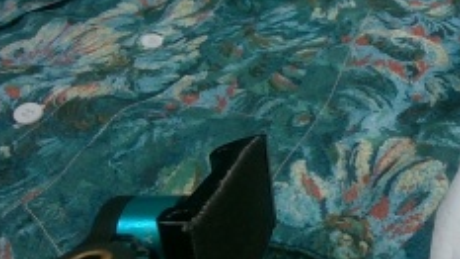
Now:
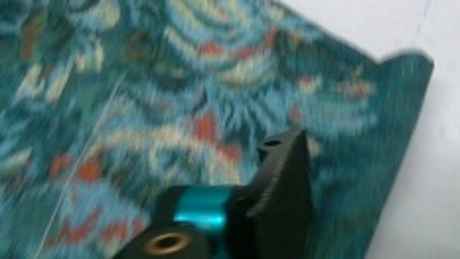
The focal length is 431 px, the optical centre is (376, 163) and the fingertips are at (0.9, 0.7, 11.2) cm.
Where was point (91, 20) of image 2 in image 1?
out of view
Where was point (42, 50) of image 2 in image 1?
[320, 1]
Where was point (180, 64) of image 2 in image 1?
[399, 8]
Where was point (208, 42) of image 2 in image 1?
out of view
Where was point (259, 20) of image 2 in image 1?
out of view
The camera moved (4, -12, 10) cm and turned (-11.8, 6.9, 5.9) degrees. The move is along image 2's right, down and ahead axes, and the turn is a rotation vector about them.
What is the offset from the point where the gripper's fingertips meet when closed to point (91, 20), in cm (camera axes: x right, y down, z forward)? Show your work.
Match in image 1: out of view, so can't triangulate
Estimated depth ≈ 16.3 cm
Right of the camera ≈ -10.9 cm
Down from the camera ≈ -5.5 cm
From the fingertips = (right, down, depth) − fingertips = (-10.9, -5.5, 16.3) − (0.9, 0.7, 11.2) = (-11.8, -6.2, 5.1) cm
Would closing now pinch that exact spot? no
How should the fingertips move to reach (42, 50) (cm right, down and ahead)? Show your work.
Match in image 1: (320, 1)
Lens distortion: small
Without the rotation = (320, 1) rotated by (11.8, -6.9, -5.9) degrees = (233, -106)
Disparity in x = 233 − 42 = 191 px
Pixels from centre = 233 − 376 = -143 px
Depth = (focal length × move right − pixels from centre × move ahead) ÷ disparity = (431 × 4 − (-143) × 10) ÷ 191 = (1724 − (-1430)) ÷ 191 = 3154 ÷ 191 = 16.5 cm
Right of the camera ≈ -13.0 cm
Down from the camera ≈ -4.4 cm
From the fingertips = (right, down, depth) − fingertips = (-13.0, -4.4, 16.5) − (0.9, 0.7, 11.2) = (-13.9, -5.1, 5.3) cm
Would closing now pinch that exact spot? no
